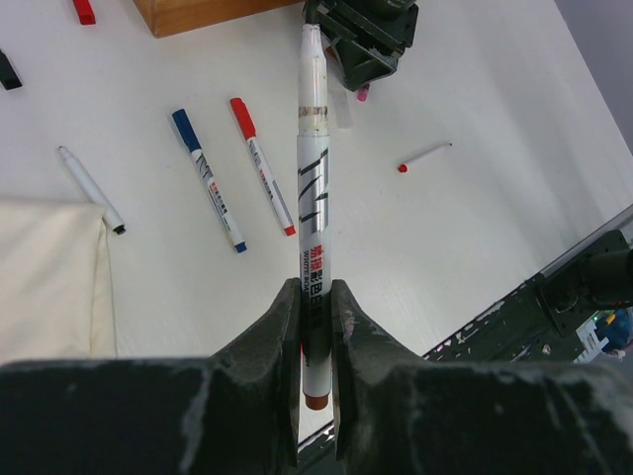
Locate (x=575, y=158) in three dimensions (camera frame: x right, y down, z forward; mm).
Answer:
(366, -113, 554)

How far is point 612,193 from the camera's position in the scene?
0.572 meters

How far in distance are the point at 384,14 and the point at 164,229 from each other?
10.21 inches

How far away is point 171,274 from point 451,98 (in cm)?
39.0

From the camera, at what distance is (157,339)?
1.008ft

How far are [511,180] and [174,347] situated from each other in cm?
43.9

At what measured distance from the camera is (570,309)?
473 millimetres

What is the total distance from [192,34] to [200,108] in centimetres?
7.8

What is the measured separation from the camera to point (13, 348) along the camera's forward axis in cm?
26.0

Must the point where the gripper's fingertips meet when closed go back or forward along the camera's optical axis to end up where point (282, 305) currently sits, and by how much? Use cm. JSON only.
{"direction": "back", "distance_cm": 3.6}

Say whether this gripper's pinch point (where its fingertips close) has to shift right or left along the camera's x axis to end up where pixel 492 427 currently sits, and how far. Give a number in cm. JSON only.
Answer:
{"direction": "right", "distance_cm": 1.6}

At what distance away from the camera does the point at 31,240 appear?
27.6 centimetres

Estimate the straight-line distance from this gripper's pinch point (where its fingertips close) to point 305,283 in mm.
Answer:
28

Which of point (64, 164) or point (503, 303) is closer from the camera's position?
point (64, 164)

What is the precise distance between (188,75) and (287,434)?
14.35 inches

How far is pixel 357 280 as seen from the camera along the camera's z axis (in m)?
0.384

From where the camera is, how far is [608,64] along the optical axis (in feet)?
2.133

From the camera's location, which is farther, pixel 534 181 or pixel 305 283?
pixel 534 181

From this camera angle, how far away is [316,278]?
0.398 feet

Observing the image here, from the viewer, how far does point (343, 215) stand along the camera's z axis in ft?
1.287

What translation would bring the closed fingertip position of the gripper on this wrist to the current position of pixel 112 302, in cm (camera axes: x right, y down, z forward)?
(-16.0, 3.1, 14.6)

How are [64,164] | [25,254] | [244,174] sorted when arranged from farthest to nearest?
[244,174]
[64,164]
[25,254]

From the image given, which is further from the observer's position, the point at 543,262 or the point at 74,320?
the point at 543,262

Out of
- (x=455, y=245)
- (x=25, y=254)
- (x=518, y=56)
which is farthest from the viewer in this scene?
(x=518, y=56)

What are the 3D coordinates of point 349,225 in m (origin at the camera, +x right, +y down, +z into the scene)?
(0.027, -0.012, 0.393)

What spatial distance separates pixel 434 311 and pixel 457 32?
0.373 metres

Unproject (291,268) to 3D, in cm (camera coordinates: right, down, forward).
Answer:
(-2.9, 3.0, 36.1)
